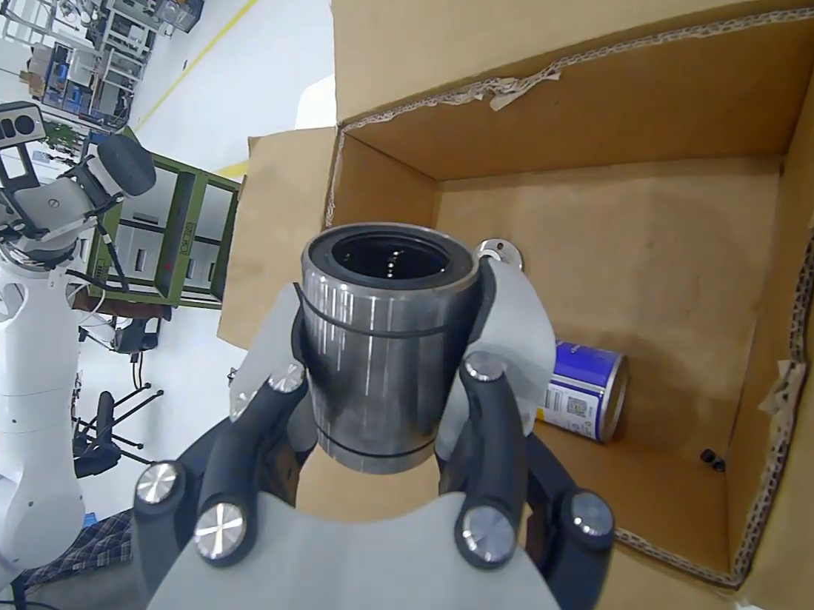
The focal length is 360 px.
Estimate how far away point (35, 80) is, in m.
3.940
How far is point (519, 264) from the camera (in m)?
0.332
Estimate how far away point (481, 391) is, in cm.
7.8
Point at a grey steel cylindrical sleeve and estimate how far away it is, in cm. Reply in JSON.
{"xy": [384, 346], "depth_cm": 9.0}
